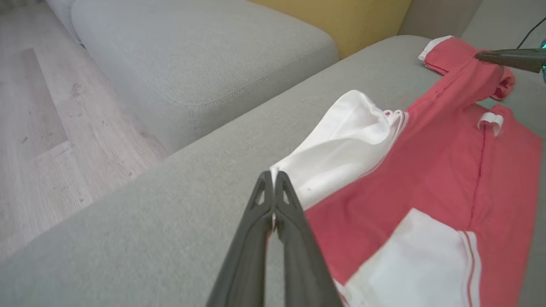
### Say how far pixel (161, 100) is from pixel (224, 168).
a: 198 mm
b: 294 mm
b

### Say how far pixel (220, 155) is from pixel (283, 29).
a: 493 mm
b: 935 mm
a

### Say how far pixel (340, 89) is from pixel (286, 130).
a: 316 mm
b: 149 mm
c: 671 mm
b

### Please verify whether the lens is less than 490 mm from pixel (224, 168).
a: No
b: Yes
b

### which of pixel (283, 29) and pixel (161, 100) does the camera see from farther away
a: pixel (283, 29)
b: pixel (161, 100)
a

